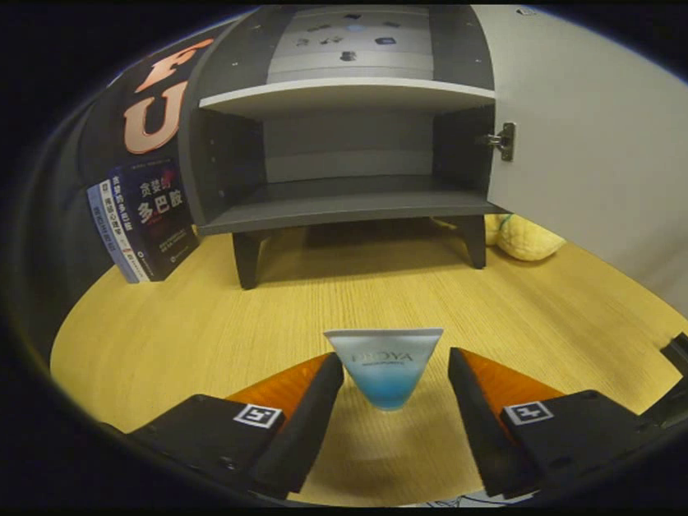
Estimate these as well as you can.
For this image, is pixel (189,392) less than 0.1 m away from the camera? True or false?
false

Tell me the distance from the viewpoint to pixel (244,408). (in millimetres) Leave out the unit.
78

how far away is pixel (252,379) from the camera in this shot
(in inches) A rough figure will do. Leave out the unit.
9

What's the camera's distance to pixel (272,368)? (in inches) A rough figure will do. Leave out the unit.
10

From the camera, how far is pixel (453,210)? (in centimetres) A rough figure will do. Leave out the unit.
33

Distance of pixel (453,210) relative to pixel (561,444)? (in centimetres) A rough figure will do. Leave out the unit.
33

